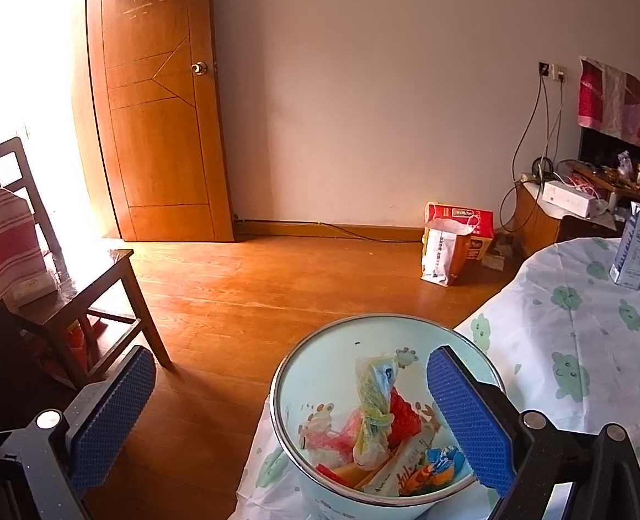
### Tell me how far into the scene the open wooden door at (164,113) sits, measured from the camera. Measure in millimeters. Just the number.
1539

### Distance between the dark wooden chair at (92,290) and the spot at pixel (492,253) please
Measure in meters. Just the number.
1.805

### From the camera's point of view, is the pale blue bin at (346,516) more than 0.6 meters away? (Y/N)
N.

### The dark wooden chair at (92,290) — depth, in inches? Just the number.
29.1

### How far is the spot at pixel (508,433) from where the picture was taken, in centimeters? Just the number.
6.6

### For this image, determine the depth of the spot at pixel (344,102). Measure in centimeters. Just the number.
156.2

